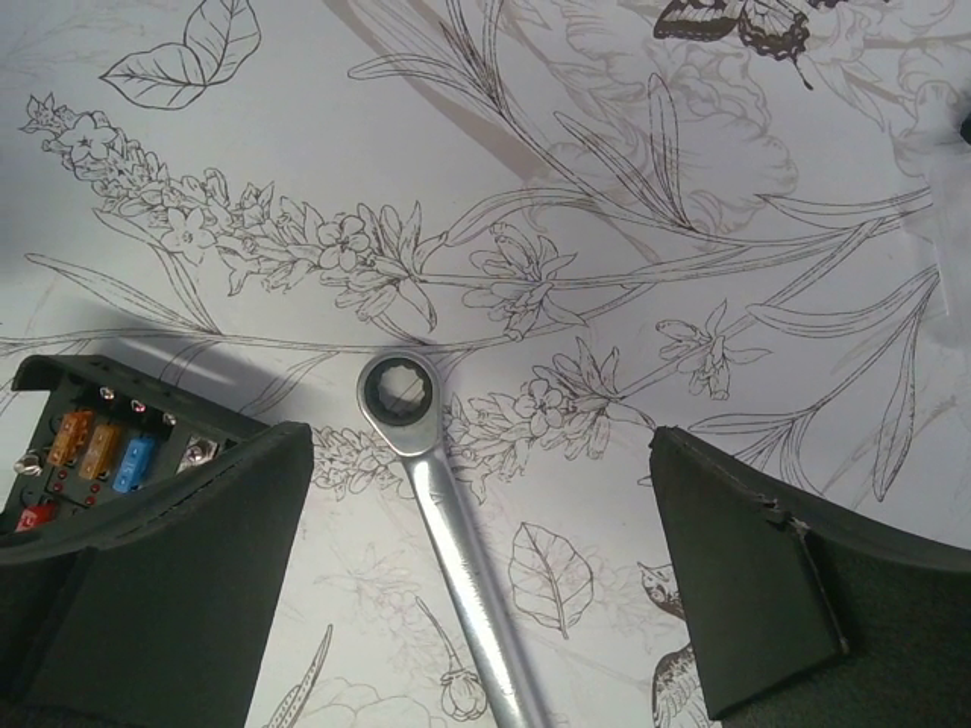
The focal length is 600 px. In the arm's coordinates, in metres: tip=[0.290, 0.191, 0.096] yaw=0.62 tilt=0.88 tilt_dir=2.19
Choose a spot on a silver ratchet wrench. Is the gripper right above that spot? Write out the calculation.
Silver ratchet wrench: at (410, 425)
Spot straight below the gripper: (474, 413)
Gap right in the picture ≈ -0.025 m
Gap up in the picture ≈ -0.003 m
Picture right, in the arm's axes = (cos(yaw), sin(yaw)) = (cos(0.62), sin(0.62)) = (0.814, 0.581)
Picture up, in the arm's axes = (-sin(yaw), cos(yaw)) = (-0.581, 0.814)
Move = gap right · picture right + gap up · picture up = -0.025 · (0.814, 0.581) + (-0.003) · (-0.581, 0.814) = (-0.019, -0.017) m
New position = tip + move = (0.290, 0.191) + (-0.019, -0.017) = (0.271, 0.174) m
Length of the move = √((-0.019)² + (-0.017)²) = 0.025 m
Lined up (within 0.02 m)? 0.025 ≥ 0.02, so no
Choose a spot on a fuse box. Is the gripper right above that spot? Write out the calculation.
Fuse box: at (116, 431)
Spot straight below the gripper: (474, 413)
Gap right in the picture ≈ -0.126 m
Gap up in the picture ≈ -0.004 m
Picture right, in the arm's axes = (cos(yaw), sin(yaw)) = (cos(0.62), sin(0.62)) = (0.814, 0.581)
Picture up, in the arm's axes = (-sin(yaw), cos(yaw)) = (-0.581, 0.814)
Move = gap right · picture right + gap up · picture up = -0.126 · (0.814, 0.581) + (-0.004) · (-0.581, 0.814) = (-0.100, -0.076) m
New position = tip + move = (0.290, 0.191) + (-0.100, -0.076) = (0.190, 0.115) m
Length of the move = √((-0.100)² + (-0.076)²) = 0.126 m
Lined up (within 0.02 m)? 0.126 ≥ 0.02, so no
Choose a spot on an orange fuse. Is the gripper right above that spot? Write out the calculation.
Orange fuse: at (76, 423)
Spot straight below the gripper: (474, 413)
Gap right in the picture ≈ -0.137 m
Gap up in the picture ≈ -0.001 m
Picture right, in the arm's axes = (cos(yaw), sin(yaw)) = (cos(0.62), sin(0.62)) = (0.814, 0.581)
Picture up, in the arm's axes = (-sin(yaw), cos(yaw)) = (-0.581, 0.814)
Move = gap right · picture right + gap up · picture up = -0.137 · (0.814, 0.581) + (-0.001) · (-0.581, 0.814) = (-0.111, -0.080) m
New position = tip + move = (0.290, 0.191) + (-0.111, -0.080) = (0.179, 0.111) m
Length of the move = √((-0.111)² + (-0.080)²) = 0.137 m
Lined up (within 0.02 m)? 0.137 ≥ 0.02, so no
